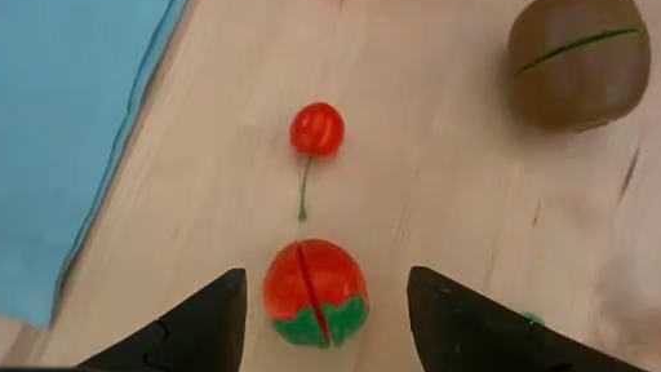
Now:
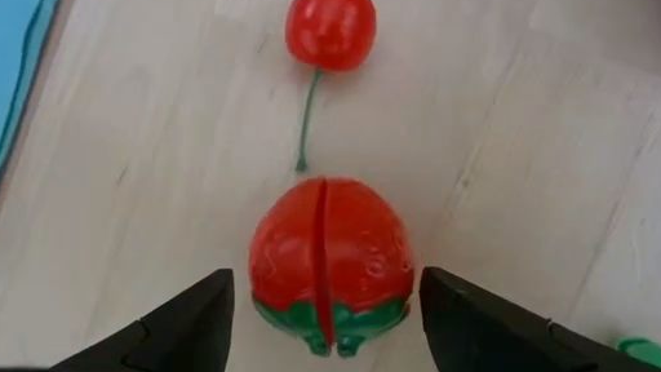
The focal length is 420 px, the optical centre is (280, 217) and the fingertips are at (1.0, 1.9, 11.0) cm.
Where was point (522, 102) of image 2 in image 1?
[433, 175]
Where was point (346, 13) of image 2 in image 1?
[327, 124]
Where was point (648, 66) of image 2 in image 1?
[503, 152]
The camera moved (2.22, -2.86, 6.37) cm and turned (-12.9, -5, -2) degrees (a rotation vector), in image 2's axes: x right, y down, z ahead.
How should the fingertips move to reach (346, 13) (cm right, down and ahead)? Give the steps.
Match in image 1: (327, 124)
Lens distortion: small
Corrected for the turn = (327, 124) rotated by (12.9, 5, 2) degrees = (375, 18)
Parallax in x = 375 - 346 = 29 px
Pixels from centre = 375 - 280 = 95 px
Depth = (focal length * move right - pixels from centre * move ahead) / parallax = (420 * 2.22 - 95 * 6.37) / 29 = (932.4 - 605.15) / 29 = 327.25 / 29 = 11.3 cm
Right of the camera = (x - centre x) * depth / focal length = (346 - 280) * 11.3 / 420 = 1.8 cm
Down from the camera = (y - centre y) * depth / focal length = (13 - 217) * 11.3 / 420 = -5.5 cm
Offset = (right, down, depth) - fingertips = (1.8, -5.5, 11.3) - (1.0, 1.9, 11.0) = (0.8, -7.4, 0.3) cm
If I closed now, would that point be between the fingertips? no
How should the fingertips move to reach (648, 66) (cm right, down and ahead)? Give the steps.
Match in image 1: (503, 152)
Lens distortion: small
Corrected for the turn = (503, 152) rotated by (12.9, 5, 2) degrees = (573, 53)
Parallax in x = 573 - 648 = -75 px
Pixels from centre = 573 - 280 = 293 px
Depth = (focal length * move right - pixels from centre * move ahead) / parallax = (420 * 2.22 - 293 * 6.37) / (-75) = (932.4 - 1866.41) / (-75) = -934.01 / (-75) = 12.5 cm
Right of the camera ~ 11.1 cm
Down from the camera ~ -4.6 cm
Offset = (right, down, depth) - fingertips = (11.1, -4.6, 12.5) - (1.0, 1.9, 11.0) = (10.1, -6.5, 1.5) cm
If I closed now, would that point be between the fingertips? no
